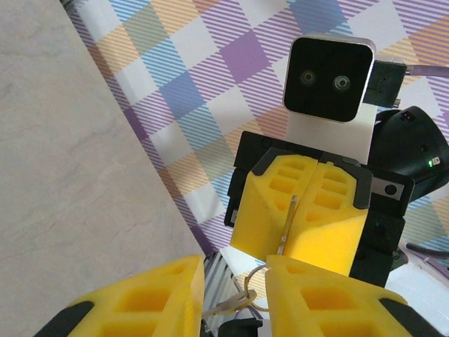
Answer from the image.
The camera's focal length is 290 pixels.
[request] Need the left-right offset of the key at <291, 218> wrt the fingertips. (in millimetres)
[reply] The TCP must translate sideways to align with the key at <291, 218>, by 19 millimetres right.
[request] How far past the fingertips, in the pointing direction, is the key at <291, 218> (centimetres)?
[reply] Depth-wise, along the approach, the key at <291, 218> lies in front of the fingers by 1.3 centimetres.
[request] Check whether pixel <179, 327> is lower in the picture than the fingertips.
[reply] Yes.
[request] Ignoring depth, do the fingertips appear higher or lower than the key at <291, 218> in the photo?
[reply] In the photo, the fingertips appear lower than the key at <291, 218>.
